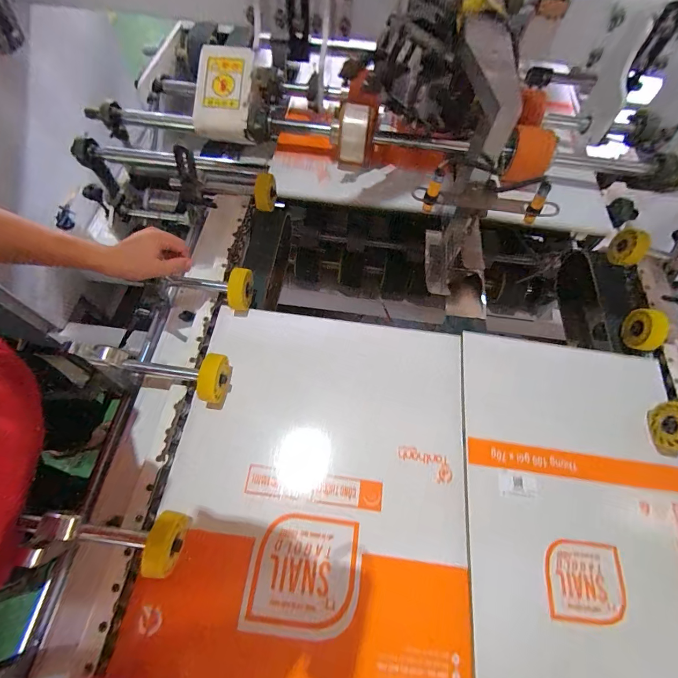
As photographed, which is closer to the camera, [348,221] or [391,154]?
[391,154]

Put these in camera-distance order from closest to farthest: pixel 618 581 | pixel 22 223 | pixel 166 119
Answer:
1. pixel 22 223
2. pixel 618 581
3. pixel 166 119

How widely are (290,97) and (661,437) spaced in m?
1.123

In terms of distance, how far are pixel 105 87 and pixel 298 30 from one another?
0.747 metres

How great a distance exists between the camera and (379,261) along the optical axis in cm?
116.3

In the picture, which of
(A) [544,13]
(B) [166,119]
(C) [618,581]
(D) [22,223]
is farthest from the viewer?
(B) [166,119]

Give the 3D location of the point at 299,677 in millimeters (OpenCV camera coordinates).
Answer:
(-50, 430, 448)

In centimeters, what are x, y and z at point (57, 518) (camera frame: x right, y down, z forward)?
(-35.4, 22.6, 44.4)

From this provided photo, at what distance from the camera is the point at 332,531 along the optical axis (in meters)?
0.518

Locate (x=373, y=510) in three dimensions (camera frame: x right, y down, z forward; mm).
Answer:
(52, 258, 532)

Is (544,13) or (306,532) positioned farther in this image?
(544,13)

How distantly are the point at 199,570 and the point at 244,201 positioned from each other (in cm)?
69.3

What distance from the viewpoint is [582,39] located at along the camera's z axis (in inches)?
34.43

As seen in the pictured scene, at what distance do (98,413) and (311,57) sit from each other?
102.7 centimetres

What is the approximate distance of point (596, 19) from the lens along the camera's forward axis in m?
0.818

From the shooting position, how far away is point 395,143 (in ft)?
2.903

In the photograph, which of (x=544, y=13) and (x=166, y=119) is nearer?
(x=544, y=13)

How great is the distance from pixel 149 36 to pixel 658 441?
194.4cm

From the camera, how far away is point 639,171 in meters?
0.882

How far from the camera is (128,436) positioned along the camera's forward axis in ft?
1.917

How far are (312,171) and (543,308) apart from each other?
88.3cm

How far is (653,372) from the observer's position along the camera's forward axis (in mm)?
645

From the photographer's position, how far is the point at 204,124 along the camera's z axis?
2.745 feet
